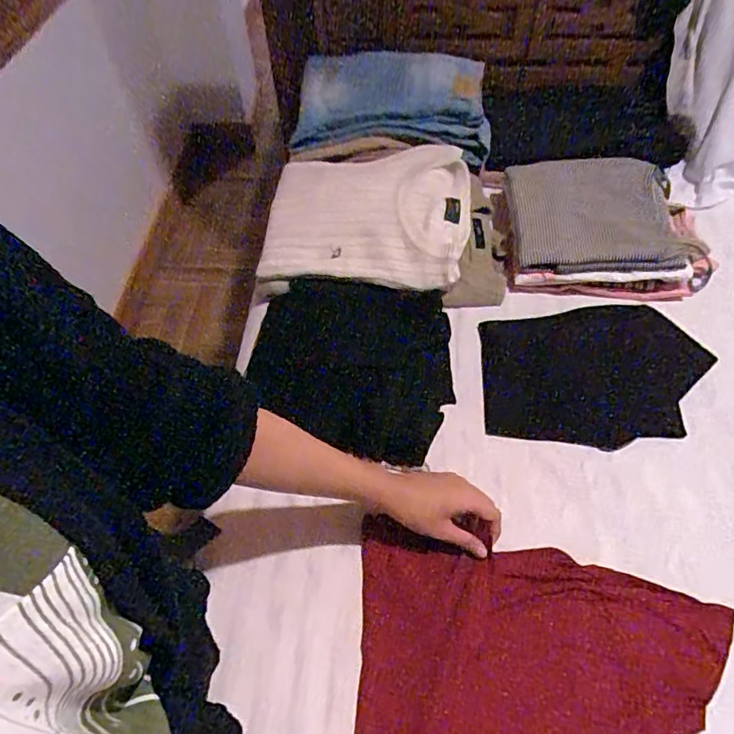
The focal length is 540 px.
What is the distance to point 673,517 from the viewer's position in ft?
1.791

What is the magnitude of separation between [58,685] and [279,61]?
103.4cm

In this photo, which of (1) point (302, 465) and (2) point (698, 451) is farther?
(2) point (698, 451)

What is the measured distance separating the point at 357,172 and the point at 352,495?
1.572 feet

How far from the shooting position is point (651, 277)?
69.7 centimetres

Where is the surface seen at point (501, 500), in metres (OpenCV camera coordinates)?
(0.144, 0.143, 0.575)

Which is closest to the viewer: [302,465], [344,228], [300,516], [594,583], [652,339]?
[302,465]

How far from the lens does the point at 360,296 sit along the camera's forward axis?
2.383 feet

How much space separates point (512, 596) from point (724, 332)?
432 millimetres

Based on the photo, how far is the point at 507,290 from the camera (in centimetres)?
74.0

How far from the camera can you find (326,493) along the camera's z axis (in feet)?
1.556

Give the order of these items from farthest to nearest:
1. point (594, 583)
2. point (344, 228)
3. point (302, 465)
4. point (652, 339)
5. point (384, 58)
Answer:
point (384, 58) > point (344, 228) > point (652, 339) > point (594, 583) > point (302, 465)

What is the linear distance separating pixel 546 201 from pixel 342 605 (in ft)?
2.210

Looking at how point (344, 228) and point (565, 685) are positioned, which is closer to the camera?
point (565, 685)

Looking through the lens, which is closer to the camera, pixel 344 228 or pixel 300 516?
pixel 300 516

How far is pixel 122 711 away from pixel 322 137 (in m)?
0.822

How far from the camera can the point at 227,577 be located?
21.38 inches

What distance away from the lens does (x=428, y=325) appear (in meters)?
0.707

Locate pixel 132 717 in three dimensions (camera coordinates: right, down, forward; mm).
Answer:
(-120, 180, 276)

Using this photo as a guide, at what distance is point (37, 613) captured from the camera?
0.188 metres

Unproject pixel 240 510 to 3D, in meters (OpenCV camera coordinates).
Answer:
(-0.136, 0.153, 0.575)

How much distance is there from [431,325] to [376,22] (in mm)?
524

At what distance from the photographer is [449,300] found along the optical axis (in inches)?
28.69
